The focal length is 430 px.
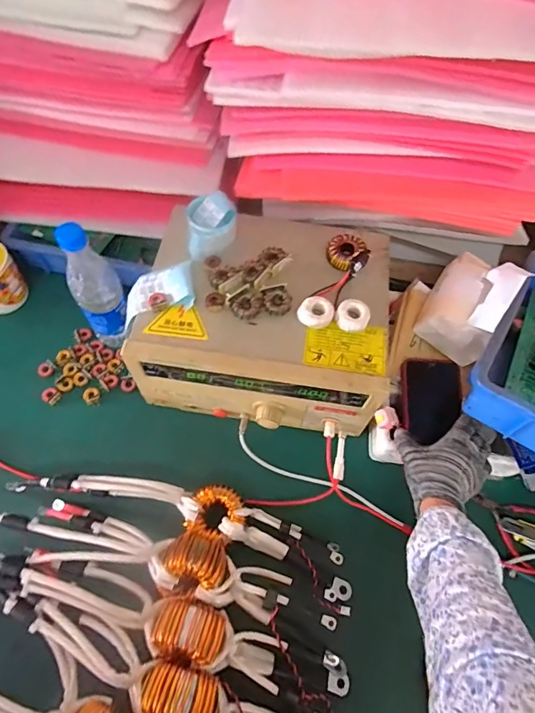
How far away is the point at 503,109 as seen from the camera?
0.452 meters

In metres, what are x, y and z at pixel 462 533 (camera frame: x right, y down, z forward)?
(0.187, 0.170, 0.417)

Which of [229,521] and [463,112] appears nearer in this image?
[463,112]

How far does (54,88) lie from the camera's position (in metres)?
0.611

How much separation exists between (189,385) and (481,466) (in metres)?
0.380

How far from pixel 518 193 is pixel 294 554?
0.549 meters

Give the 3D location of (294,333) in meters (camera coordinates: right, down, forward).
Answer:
(0.033, -0.028, 0.536)

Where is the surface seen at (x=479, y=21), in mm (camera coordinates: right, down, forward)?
(195, -308, 399)

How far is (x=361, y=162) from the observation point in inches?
23.07

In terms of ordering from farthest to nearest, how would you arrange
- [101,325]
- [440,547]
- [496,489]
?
[496,489], [101,325], [440,547]

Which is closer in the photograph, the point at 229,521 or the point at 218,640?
the point at 218,640

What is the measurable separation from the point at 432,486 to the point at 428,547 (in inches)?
2.78

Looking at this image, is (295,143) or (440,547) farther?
(295,143)

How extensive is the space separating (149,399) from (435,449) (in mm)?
397

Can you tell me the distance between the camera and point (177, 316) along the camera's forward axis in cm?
54.0

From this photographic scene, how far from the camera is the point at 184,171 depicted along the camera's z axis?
0.689 metres

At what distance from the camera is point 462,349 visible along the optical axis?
59.5cm

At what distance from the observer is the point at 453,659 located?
331 millimetres

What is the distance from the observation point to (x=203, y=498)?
0.545 m

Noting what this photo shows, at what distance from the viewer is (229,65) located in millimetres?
468

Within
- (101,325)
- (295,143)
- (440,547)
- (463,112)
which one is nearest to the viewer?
(440,547)

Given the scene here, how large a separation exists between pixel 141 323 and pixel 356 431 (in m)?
0.325

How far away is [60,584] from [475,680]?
428 millimetres
